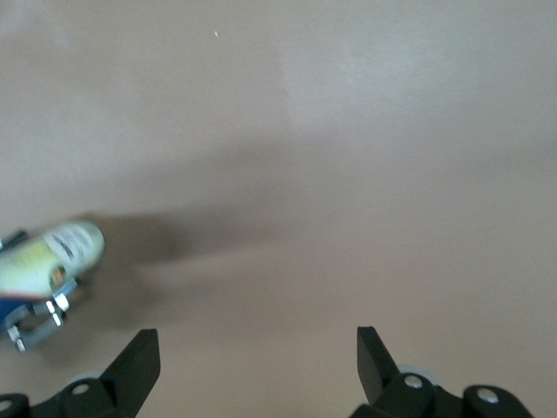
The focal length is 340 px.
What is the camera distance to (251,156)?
473 mm

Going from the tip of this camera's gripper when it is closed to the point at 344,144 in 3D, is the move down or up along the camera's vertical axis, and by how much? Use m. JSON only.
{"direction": "up", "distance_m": 0.149}

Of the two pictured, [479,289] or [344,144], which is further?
[479,289]

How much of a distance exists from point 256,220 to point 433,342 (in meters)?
0.346

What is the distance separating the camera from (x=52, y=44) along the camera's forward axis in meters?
0.446

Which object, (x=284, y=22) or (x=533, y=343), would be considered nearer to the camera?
(x=284, y=22)

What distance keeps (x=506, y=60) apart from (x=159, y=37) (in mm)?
447

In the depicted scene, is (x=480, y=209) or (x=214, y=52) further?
(x=480, y=209)

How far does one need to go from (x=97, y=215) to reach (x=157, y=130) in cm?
16.5

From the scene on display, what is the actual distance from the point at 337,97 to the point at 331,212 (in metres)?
0.157

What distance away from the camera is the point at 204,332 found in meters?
0.554

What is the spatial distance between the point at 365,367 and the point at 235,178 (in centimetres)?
37.6

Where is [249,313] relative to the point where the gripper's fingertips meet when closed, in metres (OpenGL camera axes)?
(-0.039, -0.105, -0.376)

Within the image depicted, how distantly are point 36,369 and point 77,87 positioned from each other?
0.494 metres

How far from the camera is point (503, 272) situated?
498 mm

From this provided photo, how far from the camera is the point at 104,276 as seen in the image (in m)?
0.535

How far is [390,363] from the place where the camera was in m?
0.117

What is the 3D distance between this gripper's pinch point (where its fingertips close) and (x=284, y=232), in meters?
0.338

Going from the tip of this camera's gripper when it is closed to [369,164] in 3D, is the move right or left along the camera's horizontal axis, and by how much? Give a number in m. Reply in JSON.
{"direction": "right", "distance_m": 0.134}

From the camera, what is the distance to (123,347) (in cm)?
56.9

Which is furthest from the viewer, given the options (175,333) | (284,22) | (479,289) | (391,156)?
(175,333)

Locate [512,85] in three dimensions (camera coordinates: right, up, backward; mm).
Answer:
(299, 161, -430)

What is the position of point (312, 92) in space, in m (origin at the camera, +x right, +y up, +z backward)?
(0.043, 0.156, -0.446)

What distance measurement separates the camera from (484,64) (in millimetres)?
425

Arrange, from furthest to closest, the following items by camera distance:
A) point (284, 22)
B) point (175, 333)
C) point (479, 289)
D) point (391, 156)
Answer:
point (175, 333) > point (479, 289) > point (391, 156) > point (284, 22)

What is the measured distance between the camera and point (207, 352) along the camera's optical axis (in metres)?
0.564

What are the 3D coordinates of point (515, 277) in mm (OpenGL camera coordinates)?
(352, -100, -499)
